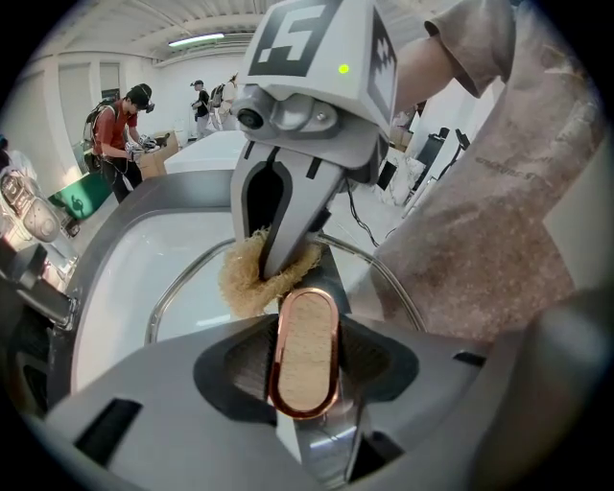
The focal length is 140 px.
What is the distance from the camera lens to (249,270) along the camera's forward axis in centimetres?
10.0

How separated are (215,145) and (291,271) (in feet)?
5.565

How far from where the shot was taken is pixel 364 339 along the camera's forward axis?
63mm

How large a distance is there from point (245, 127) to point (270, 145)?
2.2 centimetres

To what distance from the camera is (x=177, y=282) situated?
12.9cm

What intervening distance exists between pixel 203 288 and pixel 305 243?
132 mm

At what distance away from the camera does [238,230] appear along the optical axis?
0.383 ft

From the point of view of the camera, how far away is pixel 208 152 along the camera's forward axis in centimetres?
96.6

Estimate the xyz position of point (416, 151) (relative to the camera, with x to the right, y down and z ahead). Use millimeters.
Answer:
(1759, -1497, 1745)

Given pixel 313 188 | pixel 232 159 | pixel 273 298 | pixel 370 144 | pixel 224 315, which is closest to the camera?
pixel 370 144

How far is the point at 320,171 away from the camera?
0.078 m

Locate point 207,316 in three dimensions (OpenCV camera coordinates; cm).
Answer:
(-10.2, 7.5, 12.3)

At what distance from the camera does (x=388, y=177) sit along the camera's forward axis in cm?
214.2

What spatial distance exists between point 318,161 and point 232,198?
0.273ft

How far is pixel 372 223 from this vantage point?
1.787 m

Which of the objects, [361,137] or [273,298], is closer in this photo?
[361,137]

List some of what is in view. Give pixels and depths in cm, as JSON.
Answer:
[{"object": "scrubber", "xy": [250, 278], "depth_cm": 10.1}]

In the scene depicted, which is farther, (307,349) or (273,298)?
(273,298)
